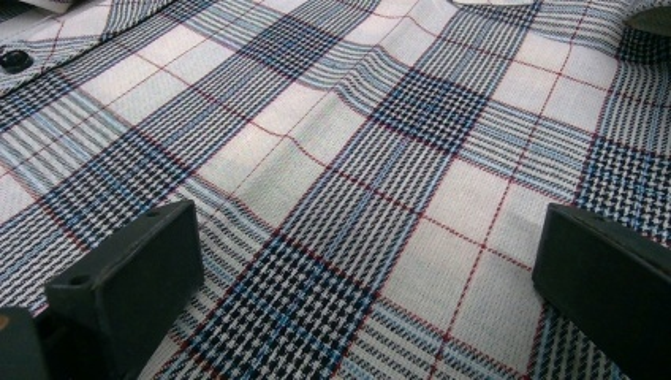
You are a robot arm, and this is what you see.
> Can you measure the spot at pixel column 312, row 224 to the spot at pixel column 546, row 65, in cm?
12.2 centimetres
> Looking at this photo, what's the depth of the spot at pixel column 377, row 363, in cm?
8.2 centimetres
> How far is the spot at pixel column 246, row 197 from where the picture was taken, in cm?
10.9 centimetres
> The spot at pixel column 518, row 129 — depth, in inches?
4.9 inches
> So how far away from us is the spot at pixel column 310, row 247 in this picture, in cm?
9.9 centimetres
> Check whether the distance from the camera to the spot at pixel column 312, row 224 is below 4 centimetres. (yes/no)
No
